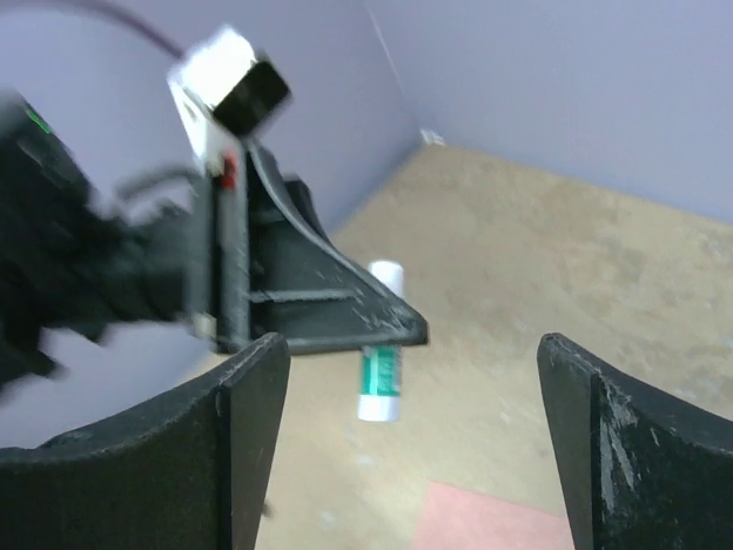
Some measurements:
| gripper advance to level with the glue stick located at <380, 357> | 6 cm |
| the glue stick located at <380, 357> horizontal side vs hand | Left |
